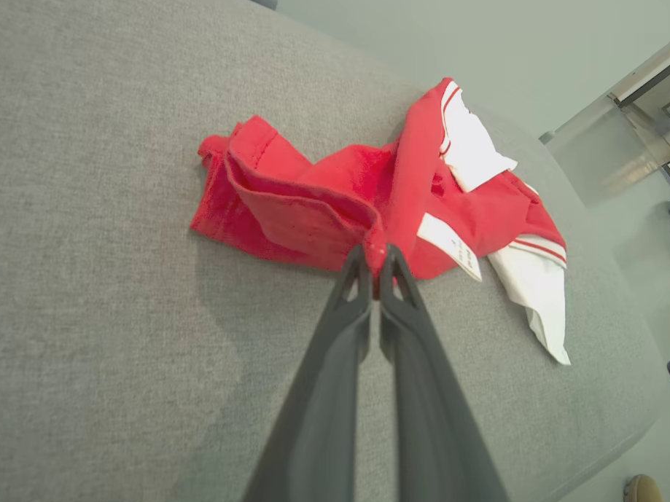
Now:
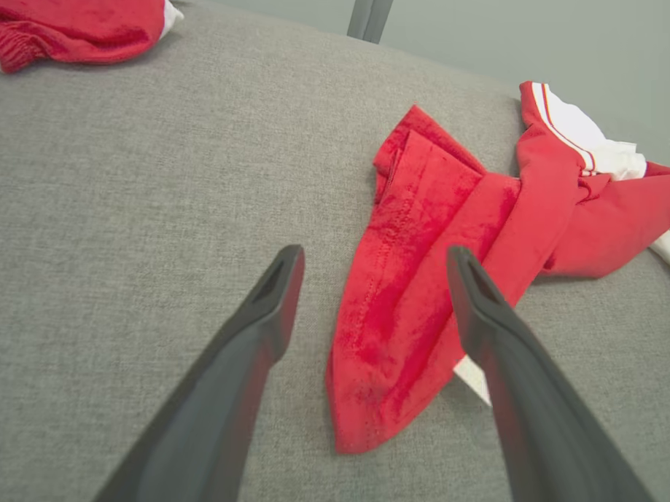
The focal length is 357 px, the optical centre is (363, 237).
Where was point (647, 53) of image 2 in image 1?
[536, 48]
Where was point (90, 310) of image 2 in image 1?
out of view
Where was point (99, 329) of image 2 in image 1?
out of view
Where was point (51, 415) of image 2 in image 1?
out of view
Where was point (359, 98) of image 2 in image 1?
[194, 86]
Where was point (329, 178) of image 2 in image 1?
[125, 206]
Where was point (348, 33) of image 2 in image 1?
out of view
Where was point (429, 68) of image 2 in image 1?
[303, 45]
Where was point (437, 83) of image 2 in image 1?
[306, 67]
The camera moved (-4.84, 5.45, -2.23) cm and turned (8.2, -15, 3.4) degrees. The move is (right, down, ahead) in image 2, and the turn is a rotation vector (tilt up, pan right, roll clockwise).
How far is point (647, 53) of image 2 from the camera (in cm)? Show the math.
In image 1: (536, 48)
Lens distortion: too large to triangulate
Depth by eye ≈ 80.3 cm
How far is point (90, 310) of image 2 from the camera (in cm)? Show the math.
In image 1: out of view, so can't triangulate
Depth by eye ≈ 14.4 cm
